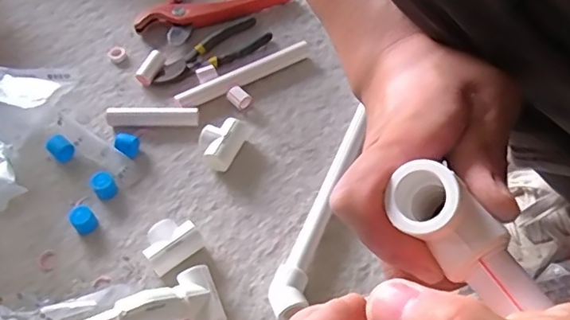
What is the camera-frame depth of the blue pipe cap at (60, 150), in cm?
60.5
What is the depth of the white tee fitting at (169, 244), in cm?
53.1
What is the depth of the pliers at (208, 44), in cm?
68.3
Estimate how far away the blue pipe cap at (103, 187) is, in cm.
57.6
